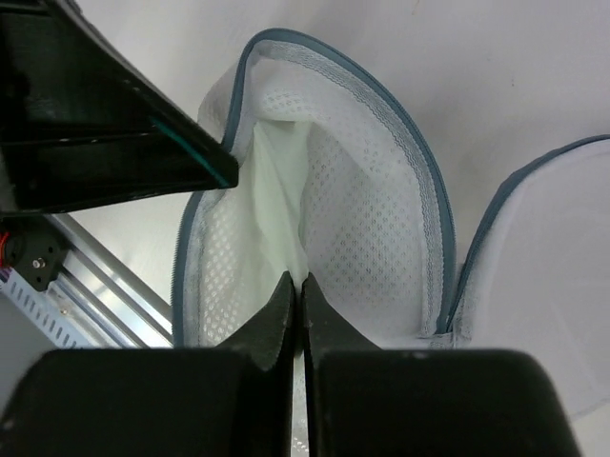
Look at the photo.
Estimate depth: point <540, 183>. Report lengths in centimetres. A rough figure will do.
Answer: 22 cm
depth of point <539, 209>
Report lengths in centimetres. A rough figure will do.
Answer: 22 cm
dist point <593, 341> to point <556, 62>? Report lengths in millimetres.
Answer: 167 mm
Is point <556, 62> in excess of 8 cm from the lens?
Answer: yes
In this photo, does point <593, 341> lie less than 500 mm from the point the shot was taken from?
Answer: yes
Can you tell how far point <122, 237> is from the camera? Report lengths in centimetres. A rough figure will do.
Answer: 34 cm
